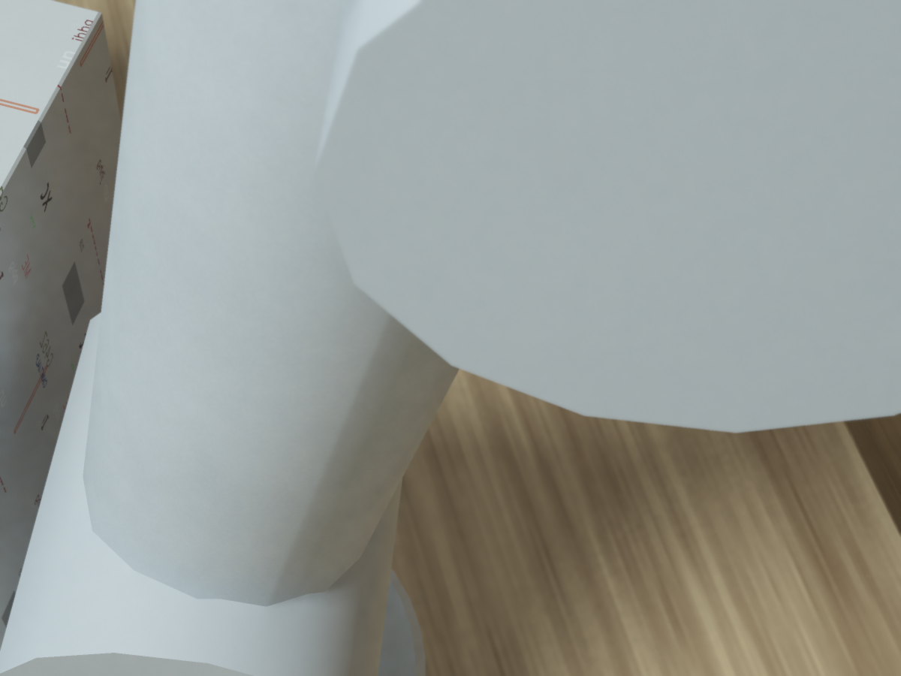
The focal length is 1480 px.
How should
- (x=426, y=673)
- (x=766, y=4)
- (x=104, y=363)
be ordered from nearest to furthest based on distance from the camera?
1. (x=766, y=4)
2. (x=104, y=363)
3. (x=426, y=673)

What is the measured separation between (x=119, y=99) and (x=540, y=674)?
34.5 centimetres

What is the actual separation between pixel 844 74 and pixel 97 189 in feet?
1.24

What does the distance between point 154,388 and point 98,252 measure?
22.5 centimetres

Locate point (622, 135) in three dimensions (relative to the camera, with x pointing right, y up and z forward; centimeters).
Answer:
(2.0, 2.4, 17.4)

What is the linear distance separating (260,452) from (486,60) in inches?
6.29

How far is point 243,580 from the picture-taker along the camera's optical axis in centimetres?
36.8

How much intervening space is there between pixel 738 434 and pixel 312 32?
466mm

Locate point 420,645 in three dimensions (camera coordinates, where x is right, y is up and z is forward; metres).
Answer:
(-0.011, -0.113, 0.546)

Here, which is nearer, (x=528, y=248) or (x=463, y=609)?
(x=528, y=248)

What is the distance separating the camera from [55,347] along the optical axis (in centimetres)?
50.1

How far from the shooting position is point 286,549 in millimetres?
352

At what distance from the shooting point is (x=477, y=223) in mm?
190

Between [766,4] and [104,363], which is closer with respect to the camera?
[766,4]

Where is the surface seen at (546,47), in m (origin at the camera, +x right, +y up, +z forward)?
(0.011, 0.032, 0.163)

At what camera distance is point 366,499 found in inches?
13.66

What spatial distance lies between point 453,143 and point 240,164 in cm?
6.7

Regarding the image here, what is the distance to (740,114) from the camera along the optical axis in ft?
0.55

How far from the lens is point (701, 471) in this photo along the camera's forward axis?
2.068 ft

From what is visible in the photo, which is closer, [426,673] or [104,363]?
[104,363]

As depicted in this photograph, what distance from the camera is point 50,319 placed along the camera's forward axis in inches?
19.30

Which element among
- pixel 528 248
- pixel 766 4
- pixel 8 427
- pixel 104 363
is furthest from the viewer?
pixel 8 427

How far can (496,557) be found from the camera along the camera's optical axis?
60.2cm
